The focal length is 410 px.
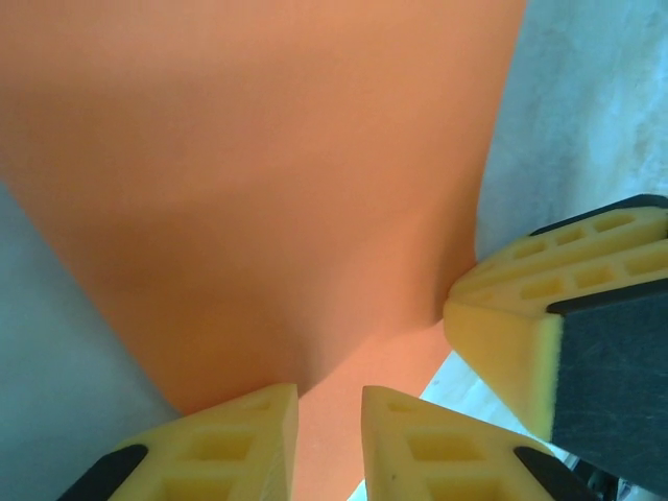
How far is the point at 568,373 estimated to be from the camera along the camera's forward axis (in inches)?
3.29

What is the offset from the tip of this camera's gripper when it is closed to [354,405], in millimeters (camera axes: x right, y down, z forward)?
(7, 9, 23)

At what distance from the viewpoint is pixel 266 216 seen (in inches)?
3.37

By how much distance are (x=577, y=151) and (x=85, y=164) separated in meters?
0.18

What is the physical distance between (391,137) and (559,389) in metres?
0.07

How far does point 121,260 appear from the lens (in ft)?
0.23

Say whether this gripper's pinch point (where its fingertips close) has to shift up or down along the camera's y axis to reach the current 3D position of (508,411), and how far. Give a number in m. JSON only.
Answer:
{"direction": "down", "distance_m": 0.037}

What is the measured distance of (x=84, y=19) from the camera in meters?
0.06

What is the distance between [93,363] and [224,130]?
4.7 cm

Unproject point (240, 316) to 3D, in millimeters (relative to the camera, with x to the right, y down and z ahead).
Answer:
(-18, 13, 87)

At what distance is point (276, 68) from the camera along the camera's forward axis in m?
0.08

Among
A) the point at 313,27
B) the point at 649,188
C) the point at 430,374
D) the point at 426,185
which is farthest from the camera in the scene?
the point at 649,188

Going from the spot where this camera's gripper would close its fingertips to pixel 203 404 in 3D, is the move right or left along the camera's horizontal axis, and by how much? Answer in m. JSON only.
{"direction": "left", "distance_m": 0.027}

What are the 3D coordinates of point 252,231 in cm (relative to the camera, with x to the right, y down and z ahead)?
(-1.5, -0.5, 8.4)

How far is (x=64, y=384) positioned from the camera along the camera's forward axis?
6.8cm

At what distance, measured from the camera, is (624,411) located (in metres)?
0.08

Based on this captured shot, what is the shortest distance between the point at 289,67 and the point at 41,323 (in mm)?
64

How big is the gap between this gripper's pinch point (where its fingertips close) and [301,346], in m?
0.01

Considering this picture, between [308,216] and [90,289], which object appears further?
[308,216]

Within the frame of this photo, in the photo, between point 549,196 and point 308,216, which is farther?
point 549,196

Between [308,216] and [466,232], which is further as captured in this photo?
[466,232]

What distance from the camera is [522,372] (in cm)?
9.1

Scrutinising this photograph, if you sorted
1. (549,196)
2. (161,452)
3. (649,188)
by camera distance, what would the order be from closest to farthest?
(161,452) → (549,196) → (649,188)

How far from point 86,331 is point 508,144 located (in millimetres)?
133

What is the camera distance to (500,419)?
0.594 ft

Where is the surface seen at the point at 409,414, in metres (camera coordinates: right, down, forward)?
(0.015, 0.029, 0.074)

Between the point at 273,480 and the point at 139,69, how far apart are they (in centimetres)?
6.8
